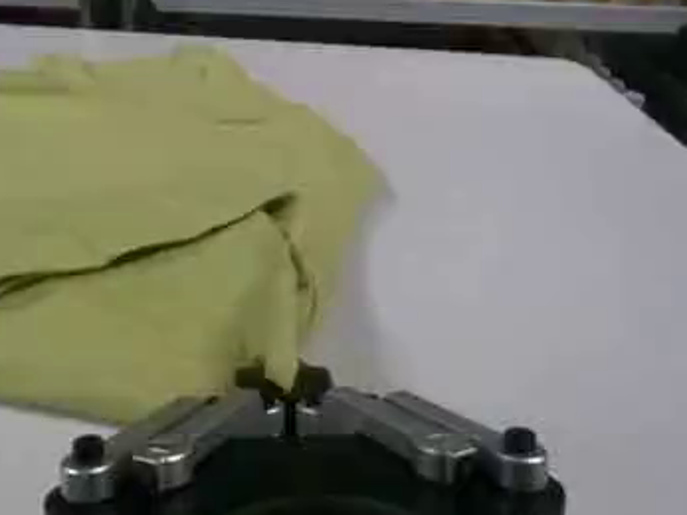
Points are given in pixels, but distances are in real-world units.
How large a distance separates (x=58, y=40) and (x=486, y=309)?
1.456ft

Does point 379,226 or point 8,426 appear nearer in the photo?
point 8,426

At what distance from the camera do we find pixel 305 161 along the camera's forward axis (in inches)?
14.80

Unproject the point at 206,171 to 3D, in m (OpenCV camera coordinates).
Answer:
(-0.075, -0.047, 0.351)

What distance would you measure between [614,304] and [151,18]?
0.93 meters

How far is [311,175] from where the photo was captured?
0.36 meters

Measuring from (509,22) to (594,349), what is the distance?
94.5 cm

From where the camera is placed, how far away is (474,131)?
45.5 cm

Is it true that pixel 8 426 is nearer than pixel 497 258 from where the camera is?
Yes

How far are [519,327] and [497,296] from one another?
22 mm

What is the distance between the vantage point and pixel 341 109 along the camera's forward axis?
46.2cm

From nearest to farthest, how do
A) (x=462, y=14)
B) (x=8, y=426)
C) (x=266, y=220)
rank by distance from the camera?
(x=8, y=426) → (x=266, y=220) → (x=462, y=14)

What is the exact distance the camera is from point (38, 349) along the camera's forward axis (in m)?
0.23

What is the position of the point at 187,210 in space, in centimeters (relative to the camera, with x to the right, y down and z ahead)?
(-7.6, -2.3, 31.1)

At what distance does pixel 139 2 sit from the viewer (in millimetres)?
985

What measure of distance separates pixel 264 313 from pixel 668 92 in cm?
117.8

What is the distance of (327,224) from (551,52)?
1105 millimetres

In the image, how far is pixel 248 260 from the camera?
0.932 ft

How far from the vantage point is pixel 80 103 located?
0.41 metres

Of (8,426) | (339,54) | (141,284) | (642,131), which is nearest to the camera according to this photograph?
(8,426)

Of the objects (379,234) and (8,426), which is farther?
(379,234)

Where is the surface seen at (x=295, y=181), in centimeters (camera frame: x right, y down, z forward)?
(-2.7, -4.1, 35.2)

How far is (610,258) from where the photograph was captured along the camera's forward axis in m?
0.33
